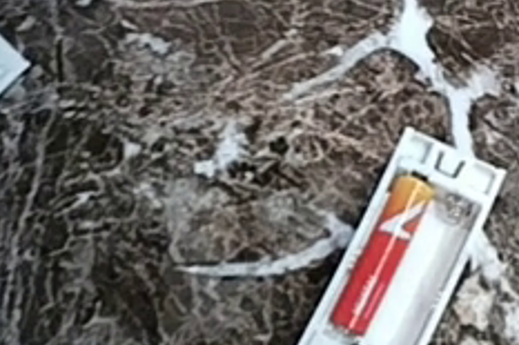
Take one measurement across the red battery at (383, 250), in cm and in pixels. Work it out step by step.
True span ≈ 4.3 cm
Opposite edges: (345, 332), (417, 179)
Apparent span = sqrt((417 - 345)^2 + (332 - 179)^2) = 169 px
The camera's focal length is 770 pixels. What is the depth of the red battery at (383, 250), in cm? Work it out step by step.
Depth = focal length * true span / apparent span = 770 * 4.3 / 169 = 19.6 cm
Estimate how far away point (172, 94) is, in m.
0.237
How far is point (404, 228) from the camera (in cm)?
18.6
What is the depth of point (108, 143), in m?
0.239
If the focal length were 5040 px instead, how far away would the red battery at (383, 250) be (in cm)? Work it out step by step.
Depth = focal length * true span / apparent span = 5040 * 4.3 / 169 = 128.2 cm
